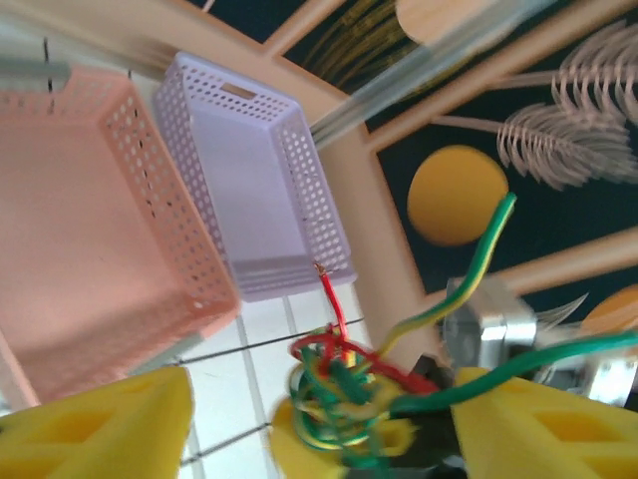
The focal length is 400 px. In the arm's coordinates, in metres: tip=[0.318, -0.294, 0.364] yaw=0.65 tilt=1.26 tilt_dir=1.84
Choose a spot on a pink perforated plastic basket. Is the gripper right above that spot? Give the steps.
Pink perforated plastic basket: at (114, 273)
Spot straight below the gripper: left of the picture
Offset right in the picture ~ 0.055 m
Offset up in the picture ~ 0.188 m
Picture right, in the arm's axes = (cos(yaw), sin(yaw)) = (cos(0.65), sin(0.65)) = (0.796, 0.605)
Picture up, in the arm's axes = (-sin(yaw), cos(yaw)) = (-0.605, 0.796)
Move = offset right * picture right + offset up * picture up = 0.055 * (0.796, 0.605) + 0.188 * (-0.605, 0.796) = (-0.070, 0.183) m
New position = tip + move = (0.318, -0.294) + (-0.070, 0.183) = (0.248, -0.111) m
Length of the move = sqrt((-0.070)**2 + 0.183**2) = 0.196 m
Lined up (within 0.02 m)? 0.196 >= 0.02, so no
